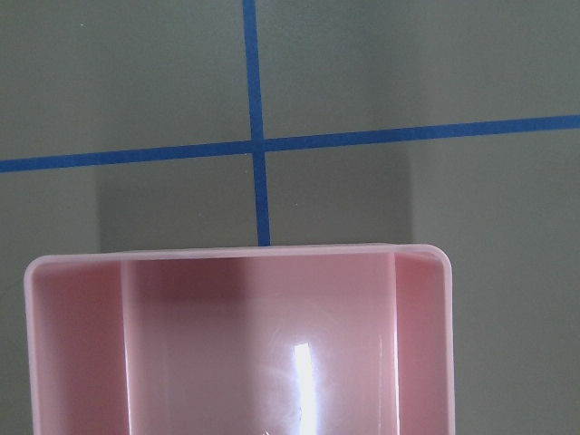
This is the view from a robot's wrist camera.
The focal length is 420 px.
What's the camera depth reading for point (466,410)?
approx. 34.1 cm
Does the gap between the lens and point (24,86) exceed 78 cm? (Y/N)
N
Less than 70 cm between the lens and point (20,160)? (Y/N)
Y
Would you say point (545,389) lies more than 66 cm from where the camera is? (Y/N)
N
what depth is point (263,162) at
approx. 34.1 cm
how far away is point (427,192) from the camera in this shot
approx. 33.6 cm
